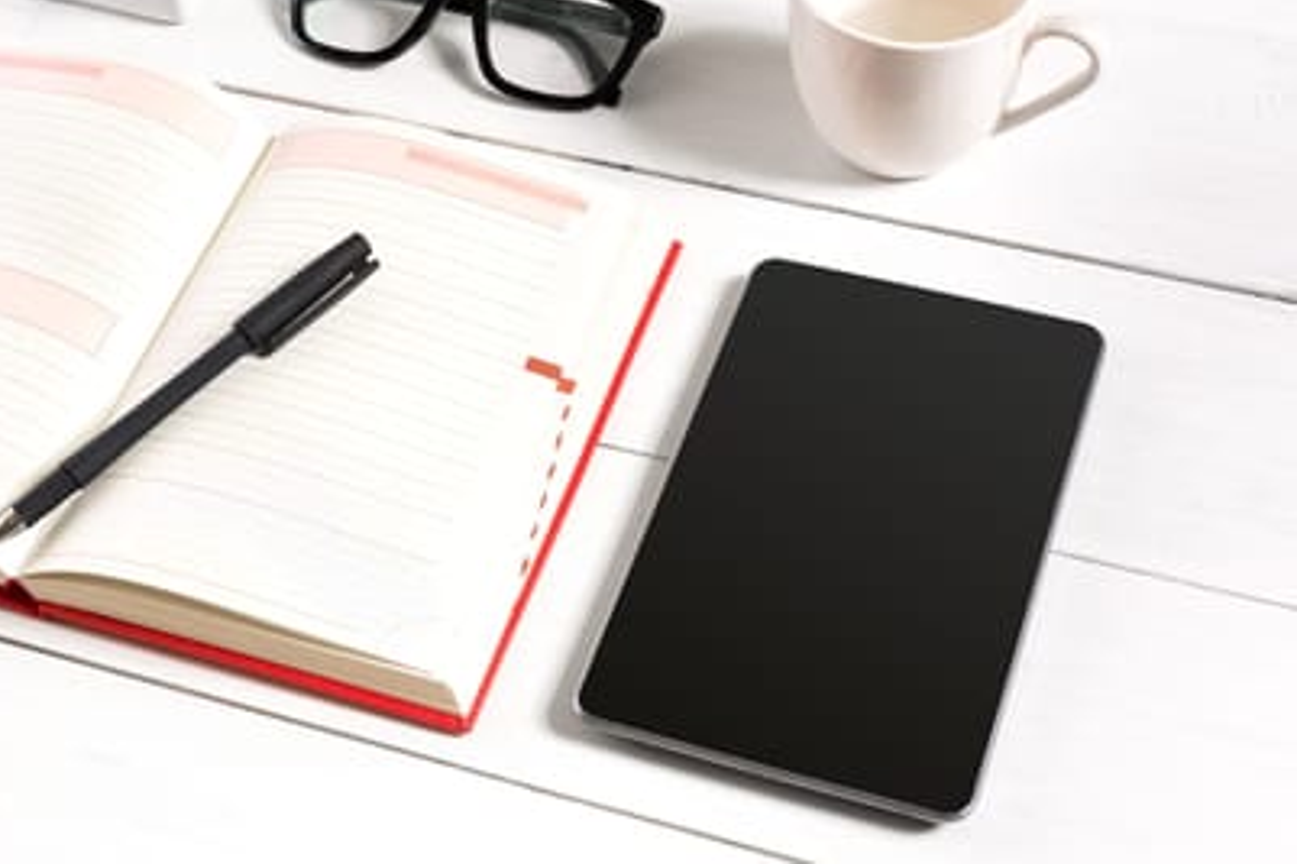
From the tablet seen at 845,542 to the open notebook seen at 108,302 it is 23 centimeters.
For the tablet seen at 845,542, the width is 11 centimeters.
